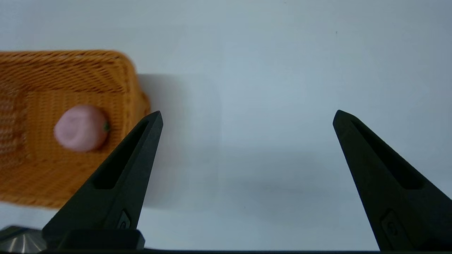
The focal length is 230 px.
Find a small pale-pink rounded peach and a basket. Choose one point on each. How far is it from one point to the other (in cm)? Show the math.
Small pale-pink rounded peach: pixel (80, 129), depth ≈ 31.6 cm
Basket: pixel (52, 80), depth ≈ 33.9 cm
Offset in the image plane ≈ 9.4 cm
Depth offset = 33.9 − 31.6 = 2.3 cm
Total distance = √(offset in the image plane² + depth offset²) = √(9.4² + 2.3²) = 9.7 cm
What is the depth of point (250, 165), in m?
0.311
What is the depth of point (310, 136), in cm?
29.6
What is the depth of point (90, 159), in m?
0.359
